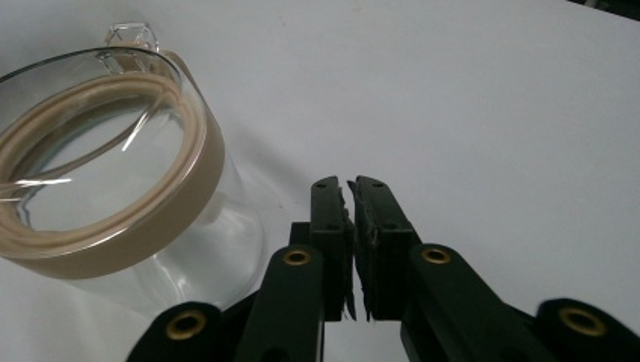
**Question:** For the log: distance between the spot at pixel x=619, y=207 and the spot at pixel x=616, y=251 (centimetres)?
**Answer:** 2.9 centimeters.

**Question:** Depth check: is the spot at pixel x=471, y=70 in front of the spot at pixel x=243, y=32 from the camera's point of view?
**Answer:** Yep.

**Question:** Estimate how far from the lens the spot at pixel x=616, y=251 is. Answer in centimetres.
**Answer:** 16.8 centimeters.

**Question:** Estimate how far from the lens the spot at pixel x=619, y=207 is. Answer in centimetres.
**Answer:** 18.1 centimeters.

